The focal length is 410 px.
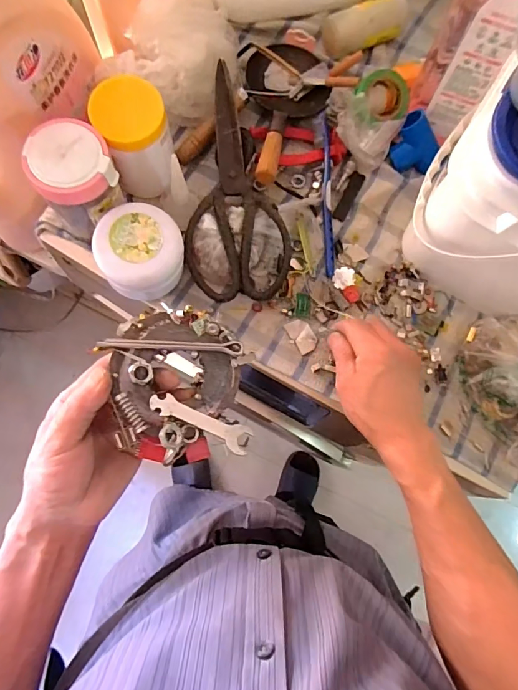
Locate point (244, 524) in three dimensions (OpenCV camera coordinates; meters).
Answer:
(-0.014, 0.178, 0.408)

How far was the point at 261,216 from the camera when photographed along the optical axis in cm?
46.2

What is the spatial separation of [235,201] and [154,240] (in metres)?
0.111

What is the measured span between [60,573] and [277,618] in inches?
6.72

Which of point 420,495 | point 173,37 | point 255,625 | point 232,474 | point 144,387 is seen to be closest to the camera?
point 255,625

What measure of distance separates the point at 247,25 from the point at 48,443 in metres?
0.520

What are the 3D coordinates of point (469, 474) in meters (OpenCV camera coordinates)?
(0.227, 0.139, 0.445)

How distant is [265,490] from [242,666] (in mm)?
1196

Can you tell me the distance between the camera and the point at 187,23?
440mm

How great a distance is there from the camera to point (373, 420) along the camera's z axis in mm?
364

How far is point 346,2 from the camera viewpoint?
1.668 feet

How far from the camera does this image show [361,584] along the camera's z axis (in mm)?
342

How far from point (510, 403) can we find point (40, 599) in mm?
456

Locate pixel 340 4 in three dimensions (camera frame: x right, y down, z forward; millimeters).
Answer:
(99, -412, 508)

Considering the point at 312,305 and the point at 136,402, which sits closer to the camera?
the point at 136,402

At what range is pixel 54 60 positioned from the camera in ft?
1.319

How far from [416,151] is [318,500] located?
1.075 metres

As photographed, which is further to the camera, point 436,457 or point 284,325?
point 284,325

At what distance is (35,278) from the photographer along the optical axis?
1.274 meters

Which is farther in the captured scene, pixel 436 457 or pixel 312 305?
pixel 312 305

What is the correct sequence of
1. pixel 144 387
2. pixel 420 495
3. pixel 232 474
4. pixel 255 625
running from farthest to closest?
pixel 232 474 → pixel 420 495 → pixel 144 387 → pixel 255 625

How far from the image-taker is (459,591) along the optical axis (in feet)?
1.093

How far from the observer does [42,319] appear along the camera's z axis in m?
1.349
